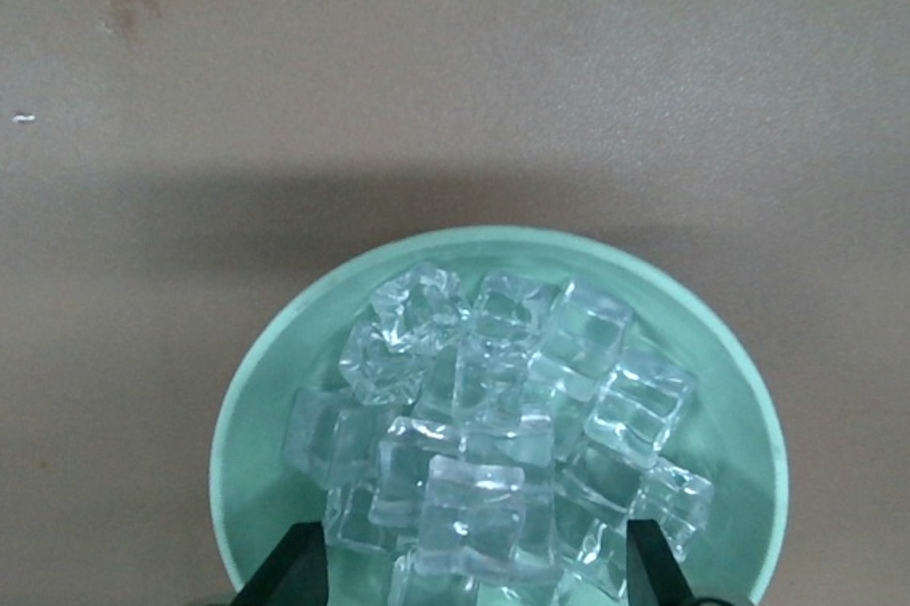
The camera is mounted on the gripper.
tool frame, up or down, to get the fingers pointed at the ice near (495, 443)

Up.

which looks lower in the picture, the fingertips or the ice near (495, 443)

The fingertips.

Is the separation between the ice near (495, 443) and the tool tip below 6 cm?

Yes.

